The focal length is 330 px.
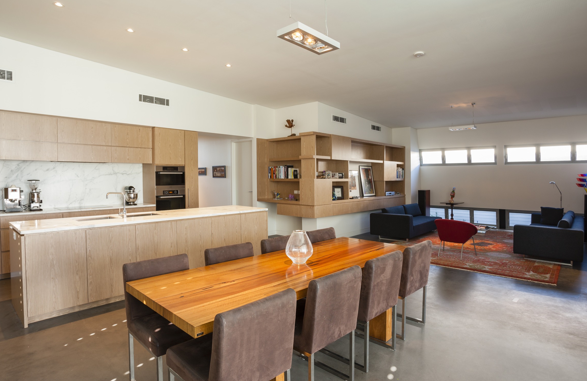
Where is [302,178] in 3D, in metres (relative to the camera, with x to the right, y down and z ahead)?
(0.19, -0.26, 6.91)

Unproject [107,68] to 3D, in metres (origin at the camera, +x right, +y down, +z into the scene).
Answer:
(-2.90, -1.91, 5.24)

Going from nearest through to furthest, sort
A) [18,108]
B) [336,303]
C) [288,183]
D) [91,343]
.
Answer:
1. [336,303]
2. [91,343]
3. [18,108]
4. [288,183]

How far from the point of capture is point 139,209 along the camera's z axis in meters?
5.78

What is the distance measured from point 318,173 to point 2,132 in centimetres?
506

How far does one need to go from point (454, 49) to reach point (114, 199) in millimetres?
5981

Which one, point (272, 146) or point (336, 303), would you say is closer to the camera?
point (336, 303)

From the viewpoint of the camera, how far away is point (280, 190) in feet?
25.6

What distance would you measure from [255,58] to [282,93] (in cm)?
177

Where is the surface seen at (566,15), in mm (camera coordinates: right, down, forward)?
(2853, -1825, 3324)

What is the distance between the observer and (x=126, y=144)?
5.67 m

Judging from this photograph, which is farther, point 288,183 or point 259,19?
point 288,183

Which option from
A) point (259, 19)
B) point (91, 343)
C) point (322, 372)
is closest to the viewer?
point (322, 372)

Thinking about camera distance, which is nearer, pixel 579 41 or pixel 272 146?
pixel 579 41

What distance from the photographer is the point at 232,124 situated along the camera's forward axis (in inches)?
278

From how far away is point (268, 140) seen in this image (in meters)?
7.66

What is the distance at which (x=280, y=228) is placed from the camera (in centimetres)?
791

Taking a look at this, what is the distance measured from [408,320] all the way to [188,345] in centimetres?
231

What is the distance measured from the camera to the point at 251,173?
7691 millimetres

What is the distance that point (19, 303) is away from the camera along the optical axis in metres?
3.39

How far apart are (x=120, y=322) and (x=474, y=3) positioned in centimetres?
475

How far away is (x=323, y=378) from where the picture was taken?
2400 mm

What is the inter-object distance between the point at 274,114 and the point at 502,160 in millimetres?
6549
